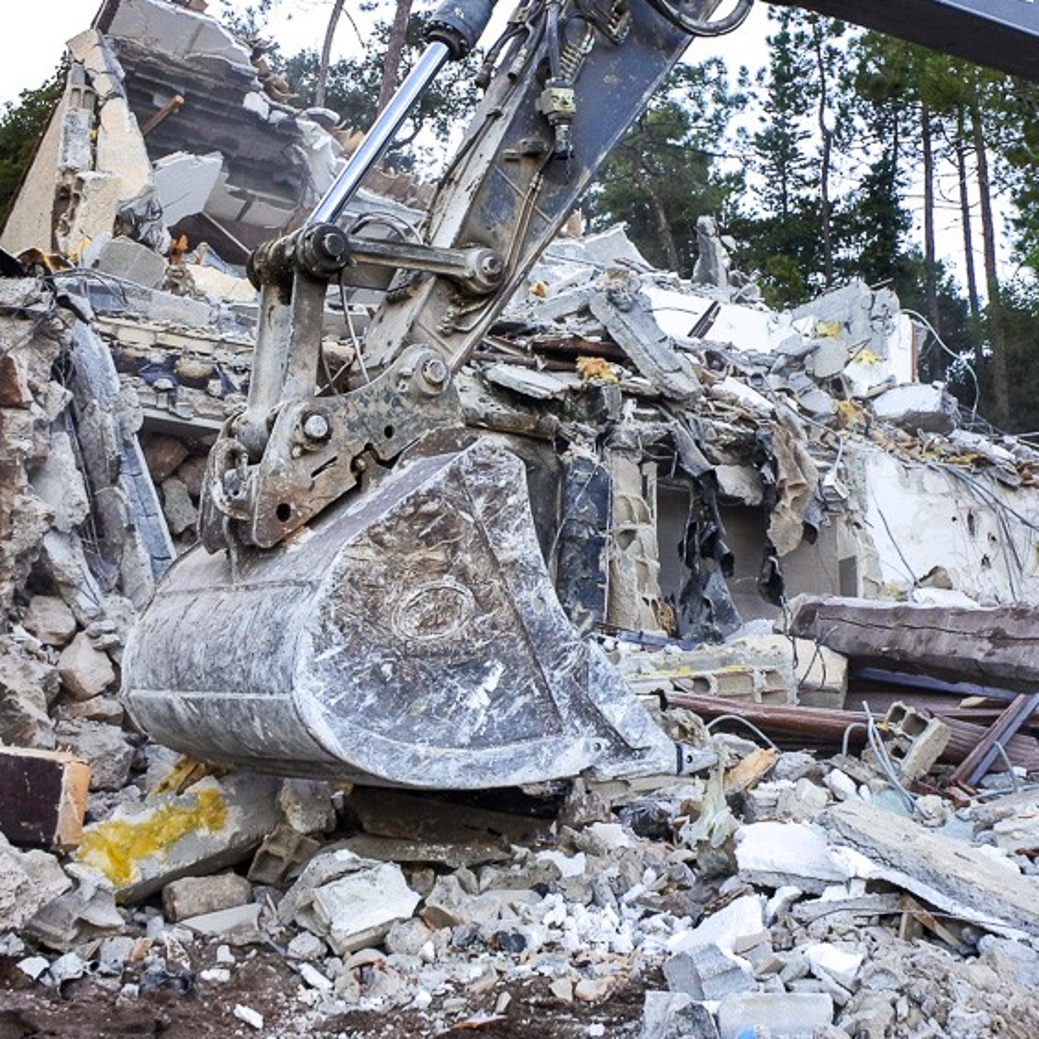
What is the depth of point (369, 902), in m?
4.324
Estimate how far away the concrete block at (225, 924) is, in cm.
440.2
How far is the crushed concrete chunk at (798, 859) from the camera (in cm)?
441.4
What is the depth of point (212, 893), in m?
4.531
